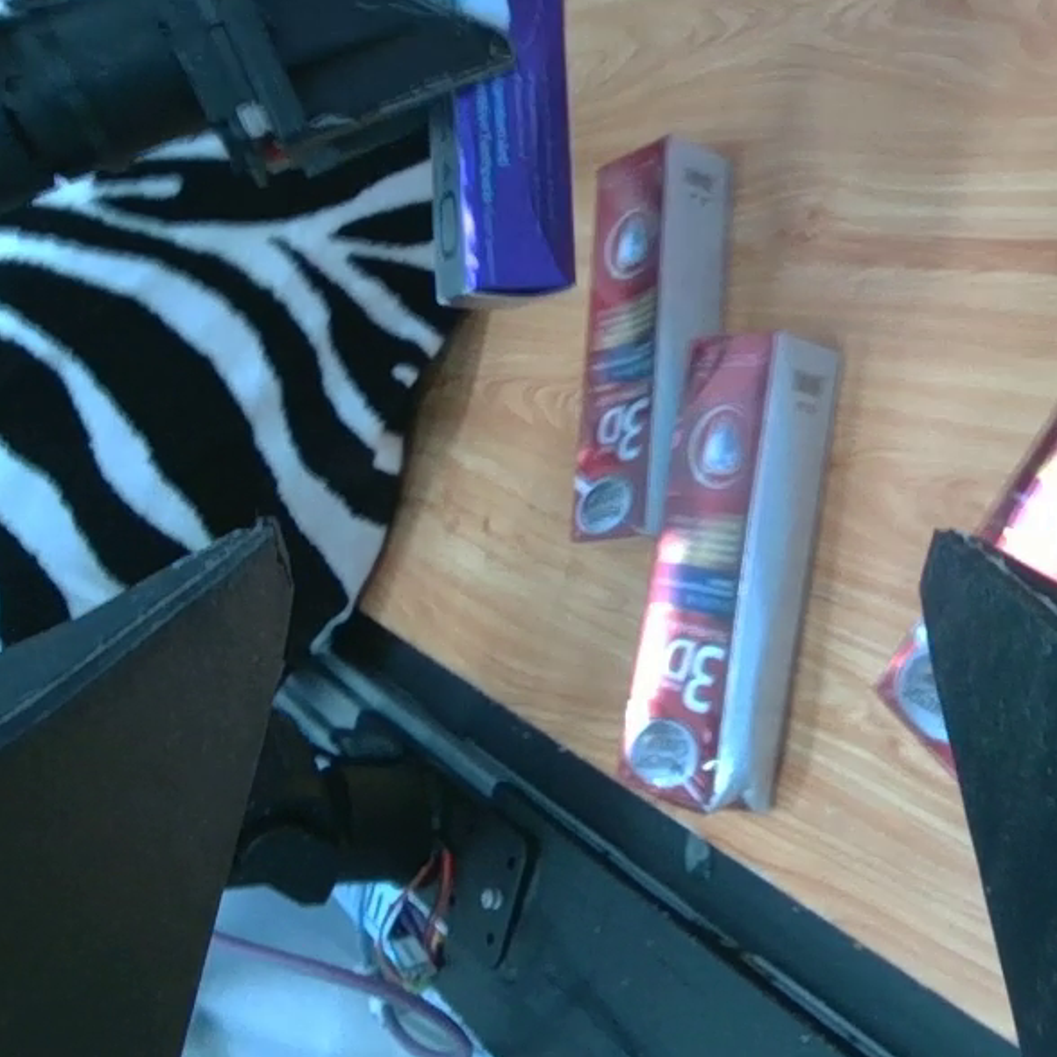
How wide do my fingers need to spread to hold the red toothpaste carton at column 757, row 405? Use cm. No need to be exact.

6

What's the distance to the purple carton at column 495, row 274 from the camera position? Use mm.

389

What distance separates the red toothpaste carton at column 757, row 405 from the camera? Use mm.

475

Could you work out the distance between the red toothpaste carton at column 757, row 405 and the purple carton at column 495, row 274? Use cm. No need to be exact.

14

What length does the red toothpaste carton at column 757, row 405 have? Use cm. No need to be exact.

19

